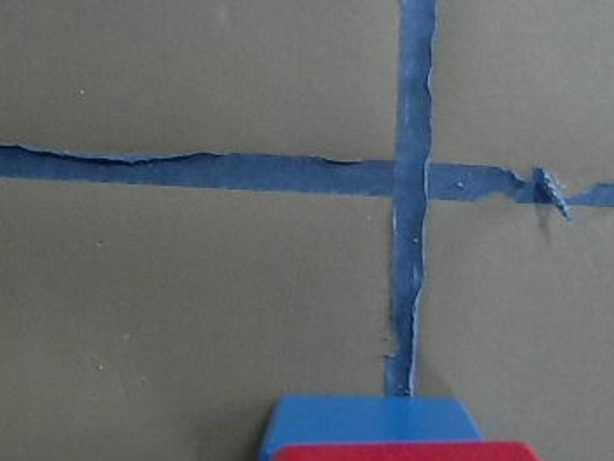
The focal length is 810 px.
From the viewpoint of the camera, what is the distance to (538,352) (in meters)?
0.220

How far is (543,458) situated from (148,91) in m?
0.146

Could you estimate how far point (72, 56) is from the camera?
22.0 centimetres

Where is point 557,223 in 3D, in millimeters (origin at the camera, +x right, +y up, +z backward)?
(69, 2, -219)

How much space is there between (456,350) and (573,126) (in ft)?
0.227

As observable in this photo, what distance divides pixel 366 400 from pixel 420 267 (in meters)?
0.038

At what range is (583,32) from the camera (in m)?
0.217

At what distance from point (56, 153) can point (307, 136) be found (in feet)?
0.221

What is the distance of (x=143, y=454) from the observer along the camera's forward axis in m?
0.223

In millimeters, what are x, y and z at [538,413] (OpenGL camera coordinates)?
(63, -49, -221)

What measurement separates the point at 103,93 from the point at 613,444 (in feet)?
0.550

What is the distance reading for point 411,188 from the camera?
0.219 meters

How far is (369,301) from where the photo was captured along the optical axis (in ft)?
0.723

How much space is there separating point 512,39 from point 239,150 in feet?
0.266

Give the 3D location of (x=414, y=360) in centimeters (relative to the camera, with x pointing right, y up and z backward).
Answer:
(2.9, -3.5, -22.1)

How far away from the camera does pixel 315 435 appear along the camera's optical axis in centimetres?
19.1

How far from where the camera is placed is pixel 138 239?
22.1 centimetres

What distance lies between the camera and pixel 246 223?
220 mm
